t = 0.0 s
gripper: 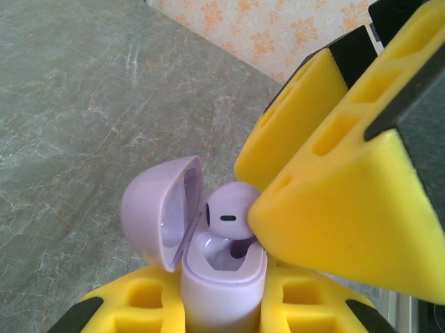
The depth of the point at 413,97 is 0.041 meters.
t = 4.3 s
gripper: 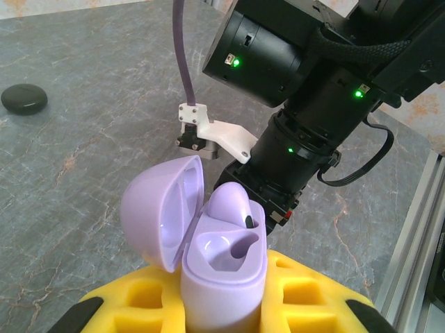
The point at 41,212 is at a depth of 0.275 meters.
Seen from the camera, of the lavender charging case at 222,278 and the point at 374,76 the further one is the point at 374,76.
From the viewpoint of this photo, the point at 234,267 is 0.070 meters away.
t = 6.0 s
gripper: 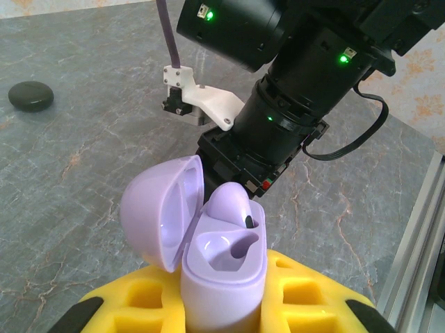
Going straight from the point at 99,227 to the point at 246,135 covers 0.178 meters.
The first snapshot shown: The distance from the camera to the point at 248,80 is 0.538 meters.
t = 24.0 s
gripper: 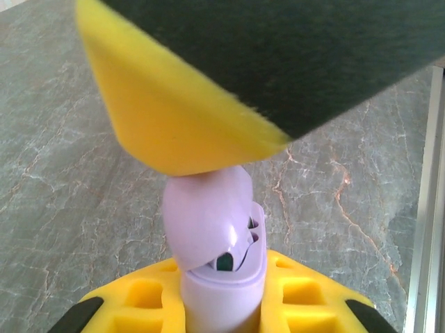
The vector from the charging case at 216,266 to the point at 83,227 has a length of 0.236 meters.
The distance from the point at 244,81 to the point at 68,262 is 0.260 meters.
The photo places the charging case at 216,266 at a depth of 0.060 meters.
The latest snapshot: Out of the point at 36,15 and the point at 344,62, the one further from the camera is the point at 36,15.
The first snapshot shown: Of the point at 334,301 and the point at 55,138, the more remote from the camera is the point at 55,138.
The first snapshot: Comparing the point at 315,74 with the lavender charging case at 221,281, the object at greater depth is the point at 315,74.
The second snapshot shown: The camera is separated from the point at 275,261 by 0.078 meters.
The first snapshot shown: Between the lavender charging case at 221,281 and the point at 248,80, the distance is 0.522 meters.
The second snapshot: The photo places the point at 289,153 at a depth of 0.211 meters.
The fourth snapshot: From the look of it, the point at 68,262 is 0.237 meters from the camera.
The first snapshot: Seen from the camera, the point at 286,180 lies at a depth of 0.063 meters.
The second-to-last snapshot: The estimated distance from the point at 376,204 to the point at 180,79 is 0.337 meters.
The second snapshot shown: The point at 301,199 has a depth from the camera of 0.371 meters.
